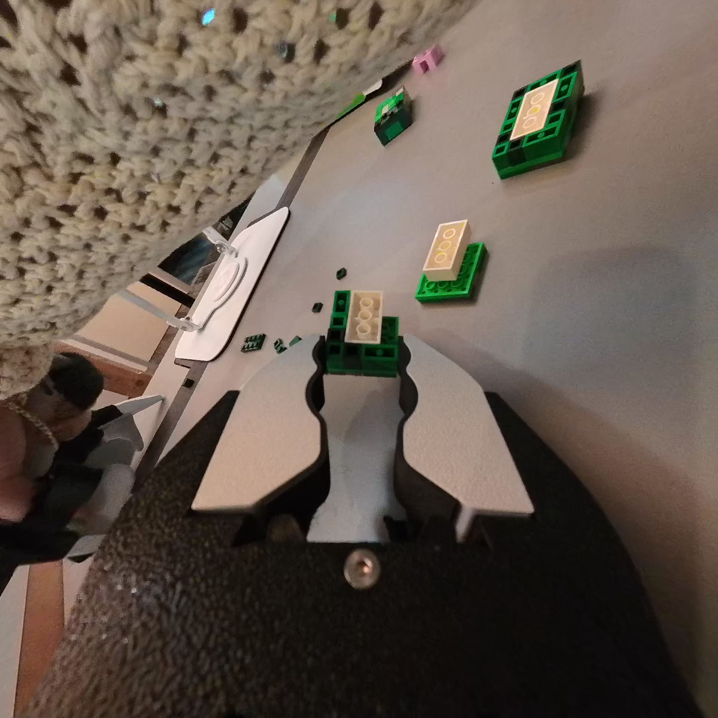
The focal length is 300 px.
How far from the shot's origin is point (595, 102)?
0.16 meters

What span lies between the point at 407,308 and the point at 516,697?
163mm

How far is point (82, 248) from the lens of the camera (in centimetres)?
8.6

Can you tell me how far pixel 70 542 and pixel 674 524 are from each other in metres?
0.30

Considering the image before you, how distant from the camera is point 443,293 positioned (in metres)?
0.16

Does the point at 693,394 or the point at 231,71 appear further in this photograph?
the point at 693,394

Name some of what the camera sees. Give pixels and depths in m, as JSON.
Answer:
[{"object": "larger framed green build", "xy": [538, 120], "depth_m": 0.156}, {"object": "white plate", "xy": [233, 287], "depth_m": 0.382}, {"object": "knitted sleeve", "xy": [136, 136], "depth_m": 0.071}, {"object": "cream brick", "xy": [364, 321], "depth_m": 0.139}, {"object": "green assembly", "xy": [363, 349], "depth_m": 0.132}, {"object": "green plate", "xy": [457, 288], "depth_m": 0.159}]

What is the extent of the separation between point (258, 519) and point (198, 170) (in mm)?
90

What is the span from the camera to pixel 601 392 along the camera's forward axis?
0.10 metres

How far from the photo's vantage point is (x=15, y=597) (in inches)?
13.07

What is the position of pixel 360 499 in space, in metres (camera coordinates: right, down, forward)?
(0.001, 0.069, 0.147)

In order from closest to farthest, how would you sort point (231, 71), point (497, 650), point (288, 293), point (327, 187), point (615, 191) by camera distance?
point (497, 650), point (231, 71), point (615, 191), point (288, 293), point (327, 187)

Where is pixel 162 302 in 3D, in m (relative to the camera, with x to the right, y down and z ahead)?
(-2.167, -0.624, 3.316)

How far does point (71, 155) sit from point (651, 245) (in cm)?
18.4

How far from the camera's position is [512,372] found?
0.418 feet

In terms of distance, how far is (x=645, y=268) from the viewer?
0.11 m

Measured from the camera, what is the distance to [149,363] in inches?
126.32

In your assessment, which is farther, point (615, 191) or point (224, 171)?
point (615, 191)
